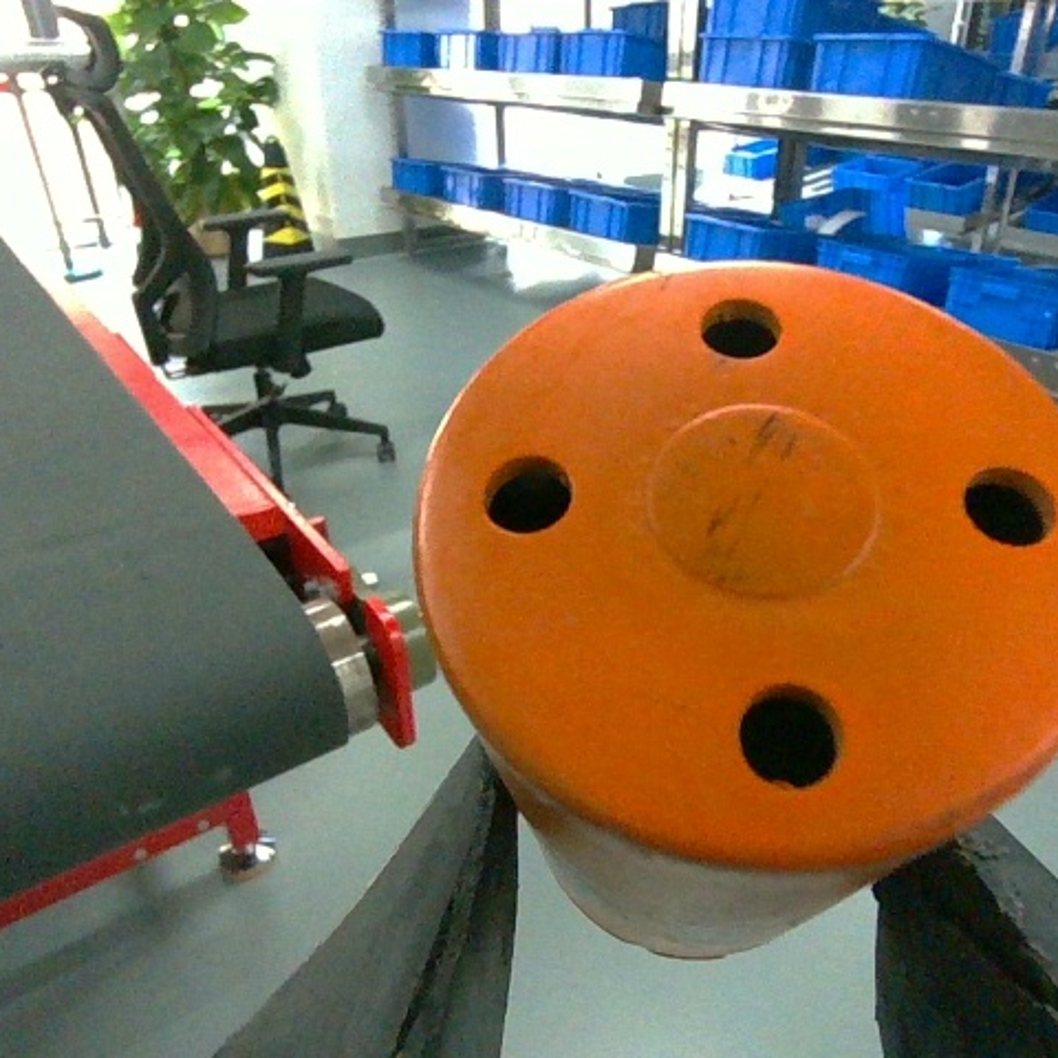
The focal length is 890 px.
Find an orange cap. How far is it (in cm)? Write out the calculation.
Pixel: (763, 576)
Opposite edges: (768, 265), (768, 869)
Apparent span = 869 − 265 = 604 px
Real span ≈ 4.5 cm
Depth = focal length × real span / apparent span = 890 × 4.5 / 604 = 6.6 cm
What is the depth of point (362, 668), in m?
0.50
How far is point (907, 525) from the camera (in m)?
0.06
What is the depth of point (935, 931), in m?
0.08
